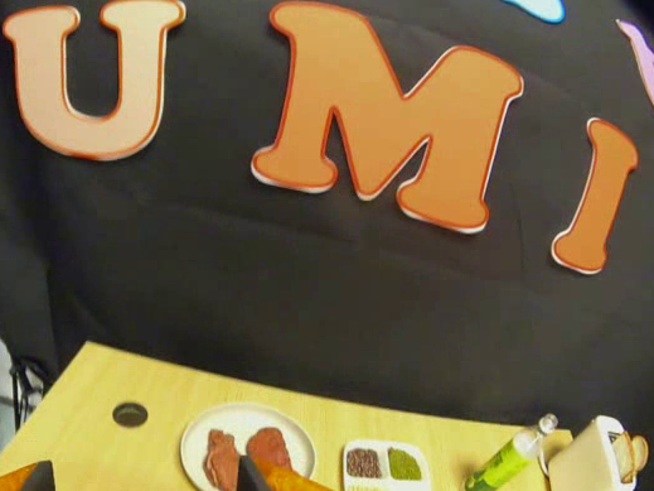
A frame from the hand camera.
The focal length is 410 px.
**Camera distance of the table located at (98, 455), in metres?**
roughly 0.412 metres

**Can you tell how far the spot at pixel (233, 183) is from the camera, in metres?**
roughly 0.583 metres

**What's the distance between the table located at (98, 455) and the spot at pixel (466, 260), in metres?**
roughly 0.635 metres

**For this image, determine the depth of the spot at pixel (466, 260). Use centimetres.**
roughly 62.5 centimetres

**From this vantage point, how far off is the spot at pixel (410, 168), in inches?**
roughly 22.3 inches

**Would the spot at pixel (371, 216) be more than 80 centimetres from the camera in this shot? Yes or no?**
no

